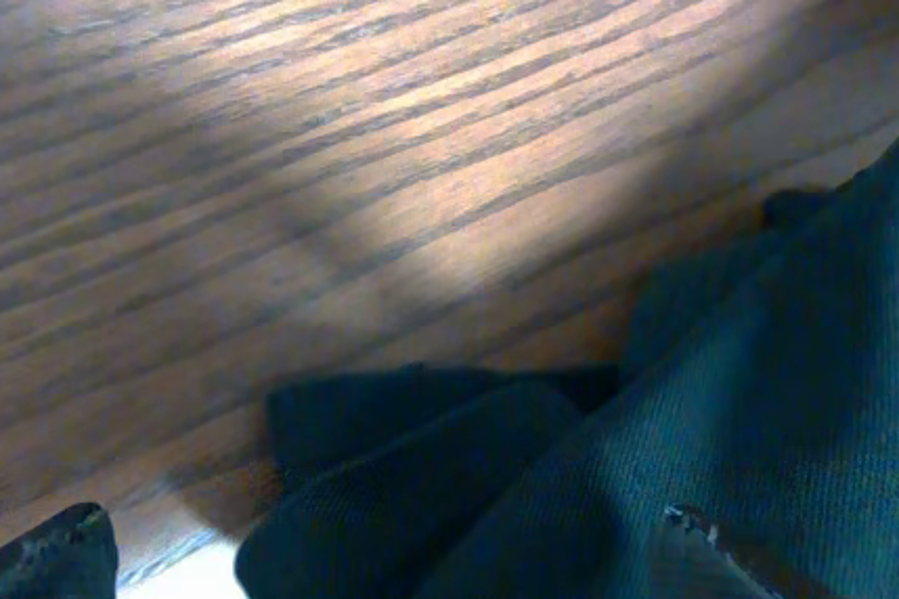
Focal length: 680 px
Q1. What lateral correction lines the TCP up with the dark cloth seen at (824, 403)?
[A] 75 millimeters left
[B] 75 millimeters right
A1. B

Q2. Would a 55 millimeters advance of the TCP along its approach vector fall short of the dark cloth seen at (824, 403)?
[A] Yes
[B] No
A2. B

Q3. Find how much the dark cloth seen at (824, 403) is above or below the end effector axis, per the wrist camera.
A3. 6 millimeters up

